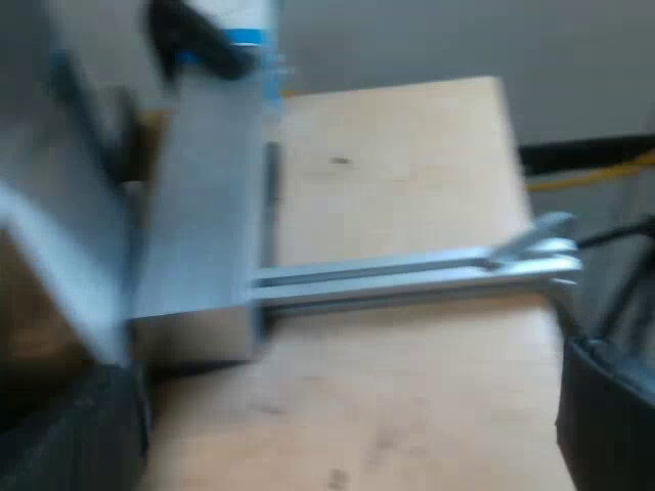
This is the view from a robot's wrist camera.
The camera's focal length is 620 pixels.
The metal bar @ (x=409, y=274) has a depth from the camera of 48.0 cm.
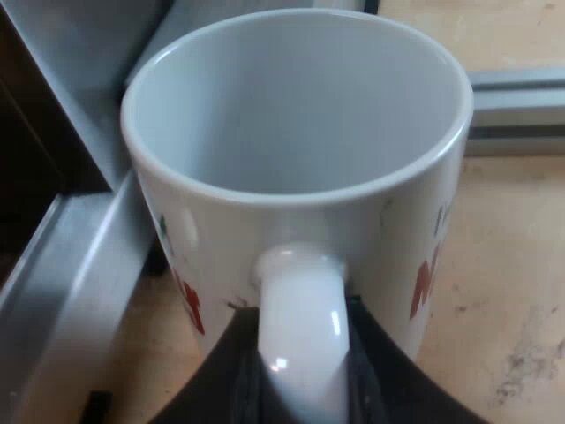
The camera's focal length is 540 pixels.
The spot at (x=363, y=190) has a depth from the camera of 11.2 cm.
